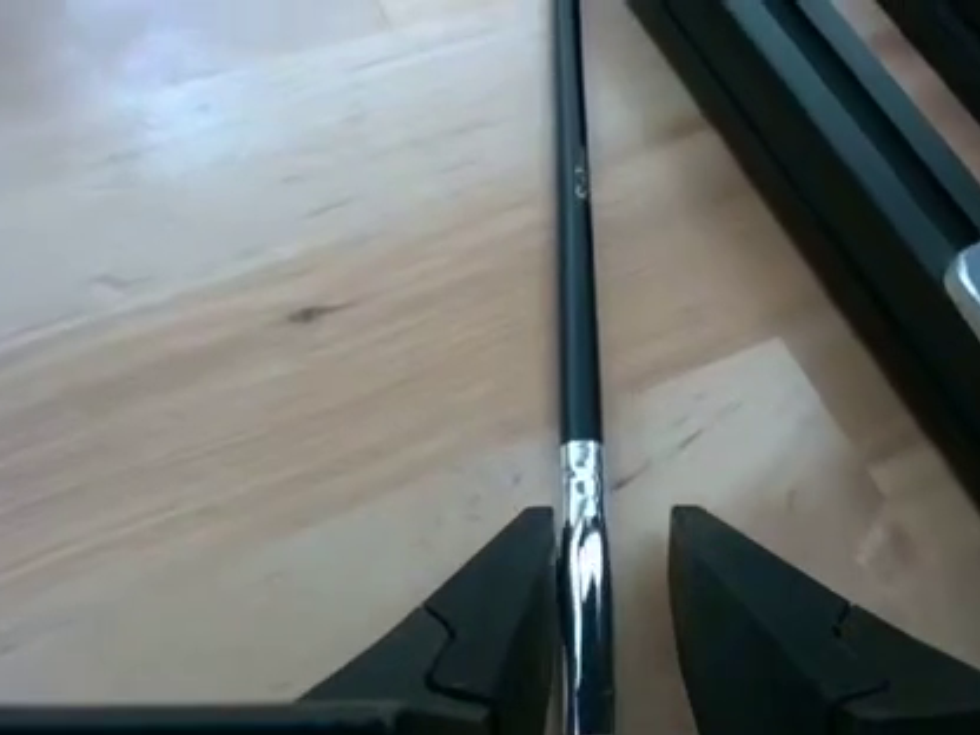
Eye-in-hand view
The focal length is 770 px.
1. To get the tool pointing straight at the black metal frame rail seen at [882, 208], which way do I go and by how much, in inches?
Right: 1.7 inches / up: 1.8 inches.
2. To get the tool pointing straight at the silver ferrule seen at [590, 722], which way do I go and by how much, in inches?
Left: 0.2 inches / down: 0.6 inches.
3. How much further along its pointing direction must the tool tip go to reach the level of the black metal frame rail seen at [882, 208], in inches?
1.2 inches.
